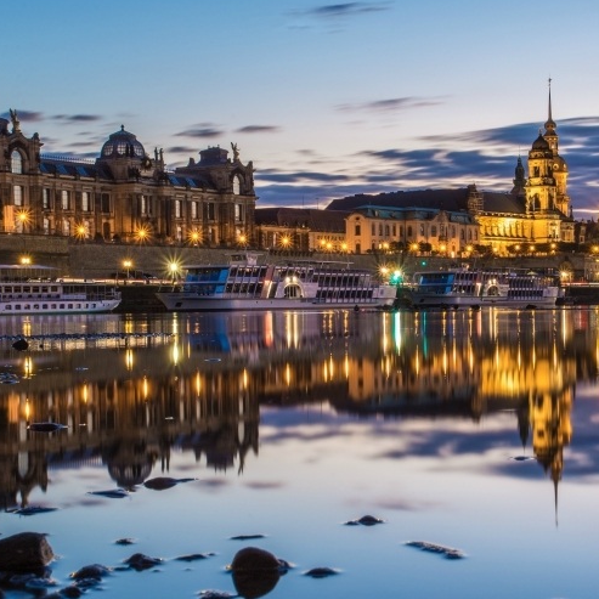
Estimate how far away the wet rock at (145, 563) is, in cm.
861.7
